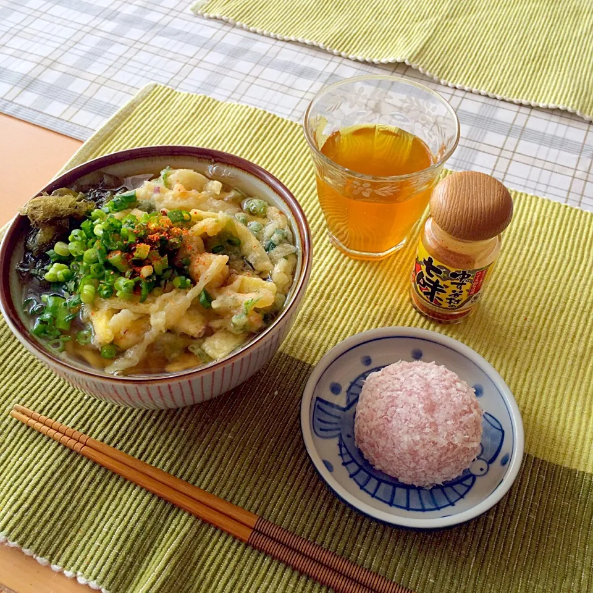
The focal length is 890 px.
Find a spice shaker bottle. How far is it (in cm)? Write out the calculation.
Position in the image: (459, 245)
Endpoints: (435, 320), (482, 173)
Size in pixels = sqrt((482 - 435)^2 + (320 - 173)^2) = 154 px
Physical size: about 8.6 cm
Distance = focal length * physical size / size in pixels = 890 * 8.6 / 154 = 49.7 cm
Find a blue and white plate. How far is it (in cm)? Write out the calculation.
Position in the image: (380, 487)
Endpoints: (308, 383), (512, 481)
Size in pixels = sqrt((512 - 308)^2 + (481 - 383)^2) = 226 px
Physical size: about 12.0 cm
Distance = focal length * physical size / size in pixels = 890 * 12.0 / 226 = 47.3 cm
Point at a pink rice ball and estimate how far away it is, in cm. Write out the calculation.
Position in the image: (418, 423)
Endpoints: (362, 390), (475, 456)
Size in pixels = sqrt((475 - 362)^2 + (456 - 390)^2) = 131 px
Physical size: about 6.7 cm
Distance = focal length * physical size / size in pixels = 890 * 6.7 / 131 = 45.5 cm
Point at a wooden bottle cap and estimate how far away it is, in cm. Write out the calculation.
Position in the image: (471, 206)
Endpoints: (430, 199), (512, 213)
Size in pixels = sqrt((512 - 430)^2 + (213 - 199)^2) = 83 px
Physical size: about 4.4 cm
Distance = focal length * physical size / size in pixels = 890 * 4.4 / 83 = 47.2 cm
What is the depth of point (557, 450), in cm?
47.7
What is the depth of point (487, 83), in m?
0.697
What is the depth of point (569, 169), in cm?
63.7
